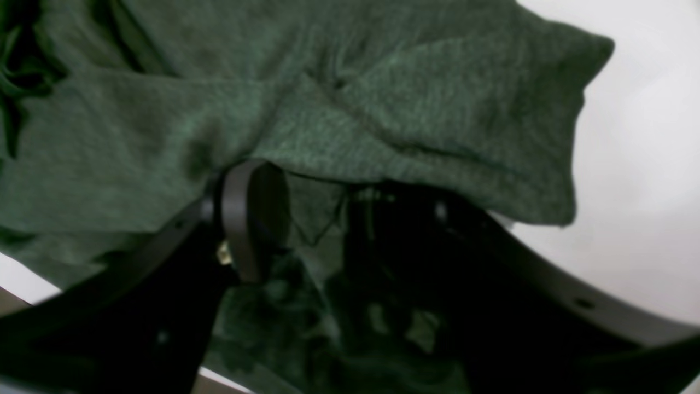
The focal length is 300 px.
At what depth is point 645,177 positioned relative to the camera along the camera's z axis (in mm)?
108

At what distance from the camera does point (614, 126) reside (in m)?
0.11

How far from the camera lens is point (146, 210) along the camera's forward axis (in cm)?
11.5

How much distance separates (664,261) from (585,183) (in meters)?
0.04

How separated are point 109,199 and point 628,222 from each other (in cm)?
20.0

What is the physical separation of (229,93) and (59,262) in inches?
4.01

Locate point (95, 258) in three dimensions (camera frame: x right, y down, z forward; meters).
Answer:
(-0.104, 0.025, 0.121)

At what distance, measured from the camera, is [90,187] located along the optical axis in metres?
0.12

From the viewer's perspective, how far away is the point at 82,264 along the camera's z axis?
122 mm

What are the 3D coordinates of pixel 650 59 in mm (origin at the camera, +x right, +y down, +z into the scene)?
(103, -47, 100)

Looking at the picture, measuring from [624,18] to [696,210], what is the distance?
73mm

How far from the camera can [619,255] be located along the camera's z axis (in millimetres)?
115

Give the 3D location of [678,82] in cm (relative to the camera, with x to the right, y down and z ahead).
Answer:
(11.2, -3.9, 10.0)

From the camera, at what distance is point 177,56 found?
11.2 centimetres

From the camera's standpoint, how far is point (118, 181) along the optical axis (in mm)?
116

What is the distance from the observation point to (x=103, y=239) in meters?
0.12

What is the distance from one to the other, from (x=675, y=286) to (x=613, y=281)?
0.071ft

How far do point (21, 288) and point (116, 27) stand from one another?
0.15 metres
